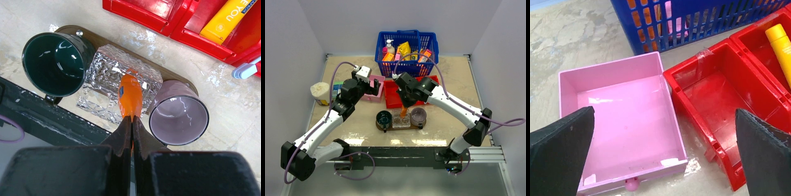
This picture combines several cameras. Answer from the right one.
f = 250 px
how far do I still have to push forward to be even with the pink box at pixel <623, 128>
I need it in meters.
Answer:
To be level with the pink box at pixel <623, 128>, the gripper must still advance 0.110 m.
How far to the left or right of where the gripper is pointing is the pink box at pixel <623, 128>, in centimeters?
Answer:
For the fingers to line up with the pink box at pixel <623, 128>, the hand should shift 7.5 cm left.
